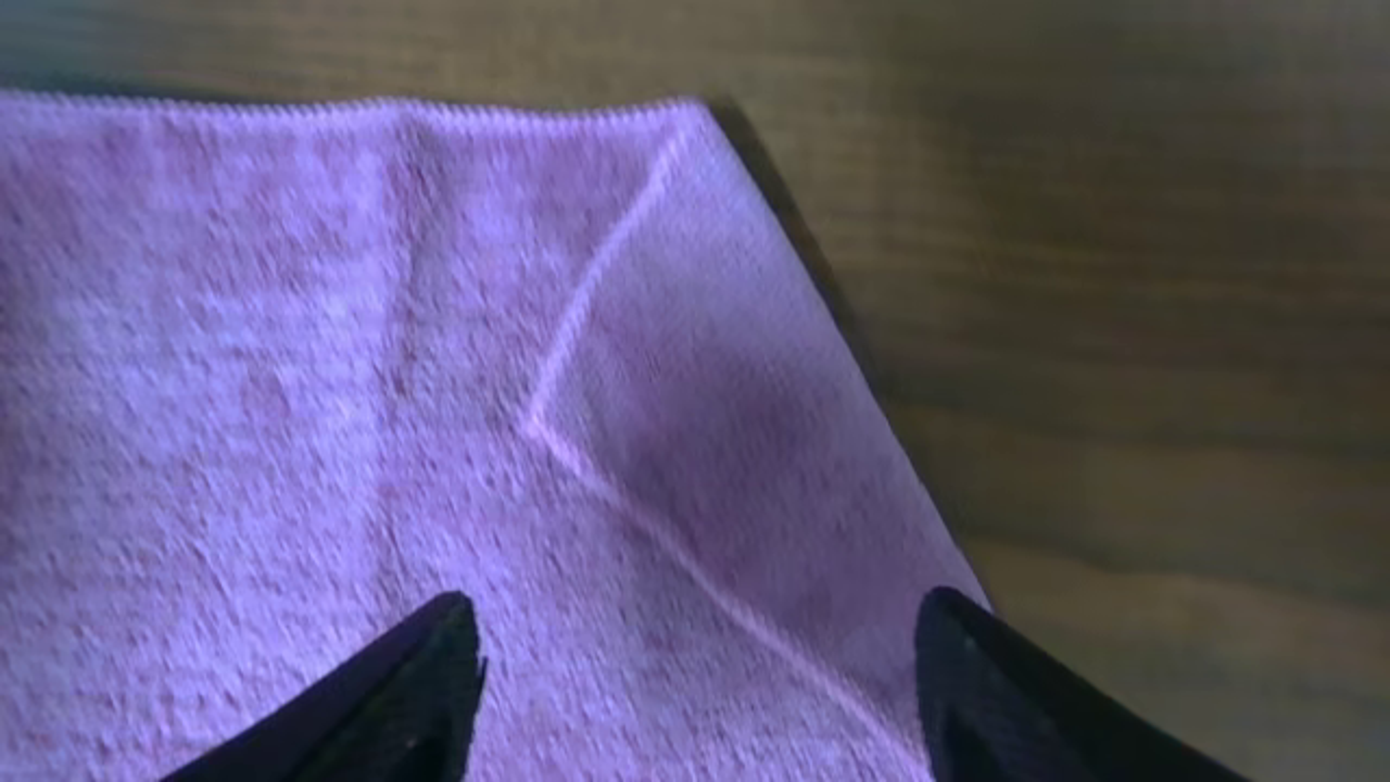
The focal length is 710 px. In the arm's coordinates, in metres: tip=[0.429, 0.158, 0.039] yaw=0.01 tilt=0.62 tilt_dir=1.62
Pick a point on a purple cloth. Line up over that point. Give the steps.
Purple cloth: pixel (422, 348)
Spot straight below the gripper: (694, 607)
Error right in the picture: about -0.059 m
Error up in the picture: about 0.053 m
Picture right, in the arm's axes = (cos(yaw), sin(yaw)) = (cos(0.01), sin(0.01)) = (1.000, 0.010)
Picture up, in the arm's axes = (-sin(yaw), cos(yaw)) = (-0.010, 1.000)
Move = error right * picture right + error up * picture up = -0.059 * (1.000, 0.010) + 0.053 * (-0.010, 1.000) = (-0.060, 0.052) m
New position = tip + move = (0.429, 0.158) + (-0.060, 0.052) = (0.369, 0.210) m
Length of the move = sqrt((-0.060)^2 + 0.052^2) = 0.079 m
Lined up to begin with (within 0.02 m)? 0.079 >= 0.02, so no
